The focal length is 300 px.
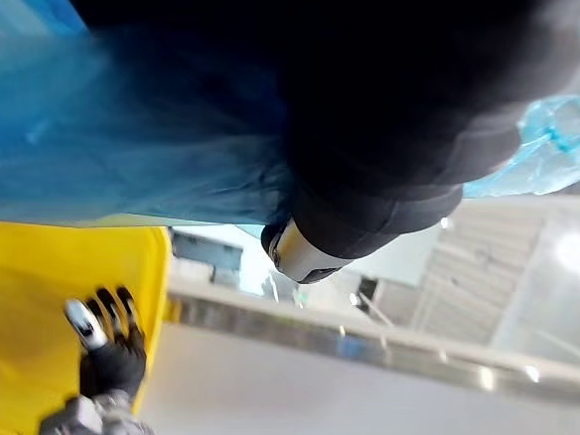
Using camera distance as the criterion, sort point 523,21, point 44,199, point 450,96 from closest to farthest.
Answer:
1. point 523,21
2. point 450,96
3. point 44,199

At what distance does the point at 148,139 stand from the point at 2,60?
3.5cm

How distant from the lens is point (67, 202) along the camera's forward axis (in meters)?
0.110

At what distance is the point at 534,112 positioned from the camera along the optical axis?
130 millimetres

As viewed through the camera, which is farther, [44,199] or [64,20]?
[44,199]

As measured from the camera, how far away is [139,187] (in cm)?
10.7

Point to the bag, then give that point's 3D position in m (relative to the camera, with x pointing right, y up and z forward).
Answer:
[118,144], at (-0.051, 0.022, 0.090)

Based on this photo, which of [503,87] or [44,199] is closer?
[503,87]

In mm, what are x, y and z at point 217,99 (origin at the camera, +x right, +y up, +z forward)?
(-18, 29, 75)

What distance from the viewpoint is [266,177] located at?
9.9 centimetres

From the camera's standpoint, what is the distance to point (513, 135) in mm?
76

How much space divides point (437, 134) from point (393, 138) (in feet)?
0.037

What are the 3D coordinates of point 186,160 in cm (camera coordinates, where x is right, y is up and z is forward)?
(-3.4, 1.8, 9.8)

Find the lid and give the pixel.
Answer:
(28, 303)

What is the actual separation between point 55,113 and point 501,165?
119mm

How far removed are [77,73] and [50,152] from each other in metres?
0.032

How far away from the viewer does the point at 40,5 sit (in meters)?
0.073

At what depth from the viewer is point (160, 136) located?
0.087 metres

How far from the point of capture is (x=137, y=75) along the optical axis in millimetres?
70
